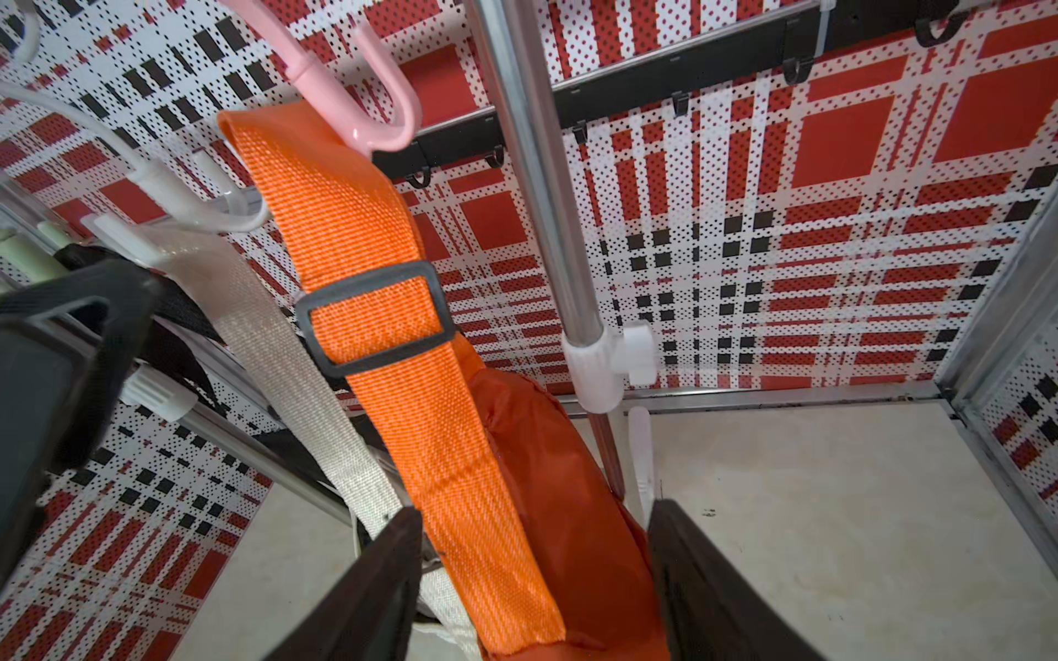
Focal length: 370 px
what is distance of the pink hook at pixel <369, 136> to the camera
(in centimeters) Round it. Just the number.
14

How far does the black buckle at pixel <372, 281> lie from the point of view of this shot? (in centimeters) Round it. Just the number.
13

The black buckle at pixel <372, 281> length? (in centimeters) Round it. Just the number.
5

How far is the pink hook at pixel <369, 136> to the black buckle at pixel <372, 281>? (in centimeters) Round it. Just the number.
6

